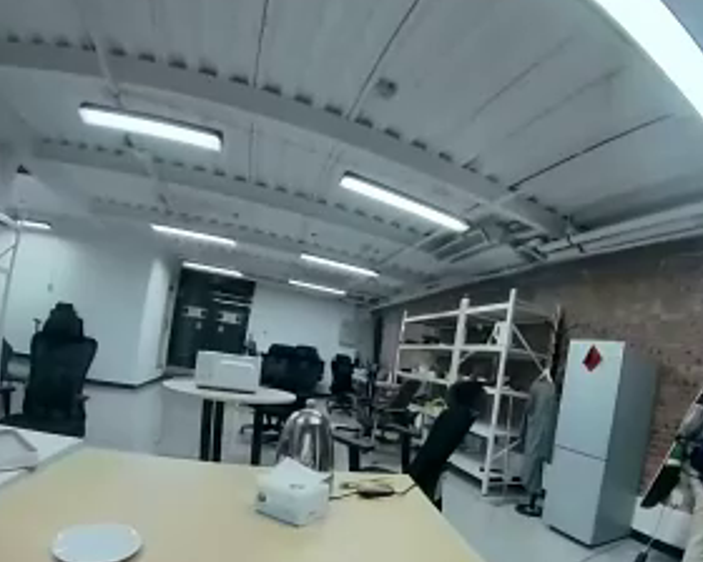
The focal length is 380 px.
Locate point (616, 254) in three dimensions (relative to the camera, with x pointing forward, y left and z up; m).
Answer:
(2.956, -2.323, 0.376)

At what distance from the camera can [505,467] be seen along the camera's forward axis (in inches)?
117.28

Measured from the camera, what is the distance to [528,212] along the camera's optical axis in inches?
133.76

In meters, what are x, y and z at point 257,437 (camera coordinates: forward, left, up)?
(2.987, 0.795, -1.164)

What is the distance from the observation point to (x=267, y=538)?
2.123 feet

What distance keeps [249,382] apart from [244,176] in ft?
8.47

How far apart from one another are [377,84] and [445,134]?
2.115ft

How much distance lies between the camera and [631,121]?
1991 millimetres

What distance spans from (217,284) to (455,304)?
140.65 inches

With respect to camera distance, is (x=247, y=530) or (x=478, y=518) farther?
(x=478, y=518)

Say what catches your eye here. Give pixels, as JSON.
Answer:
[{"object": "plate", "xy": [96, 548]}]

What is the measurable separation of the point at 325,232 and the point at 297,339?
1.64 m

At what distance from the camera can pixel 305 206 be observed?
4.91 meters

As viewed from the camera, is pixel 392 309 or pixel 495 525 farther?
pixel 392 309

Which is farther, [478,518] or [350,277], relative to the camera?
[350,277]

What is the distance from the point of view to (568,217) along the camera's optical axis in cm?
344.8

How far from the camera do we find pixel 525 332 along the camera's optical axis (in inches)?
153.36

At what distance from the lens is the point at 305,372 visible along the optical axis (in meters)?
4.49
